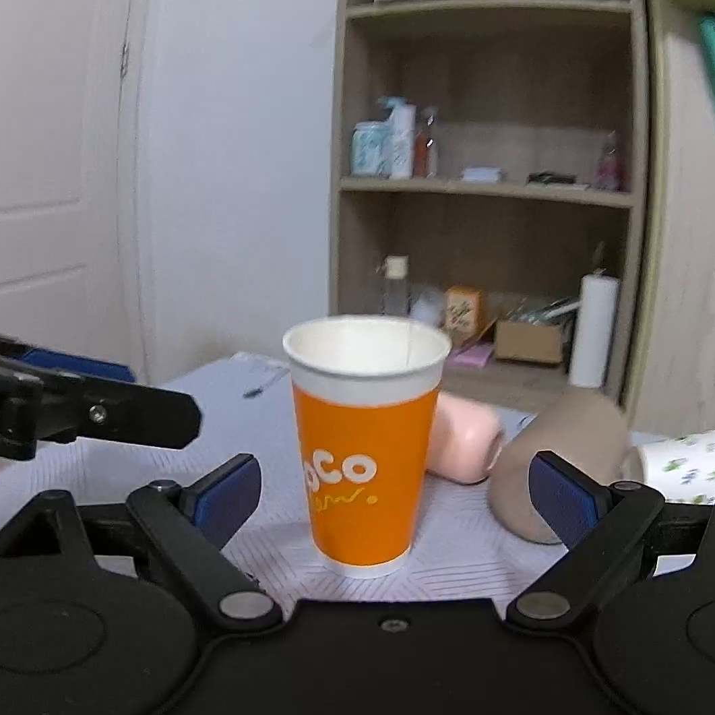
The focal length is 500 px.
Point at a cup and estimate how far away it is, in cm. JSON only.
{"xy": [364, 375], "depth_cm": 21.9}
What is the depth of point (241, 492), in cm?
11.7
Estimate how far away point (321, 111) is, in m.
1.14
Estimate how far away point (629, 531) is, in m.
0.07
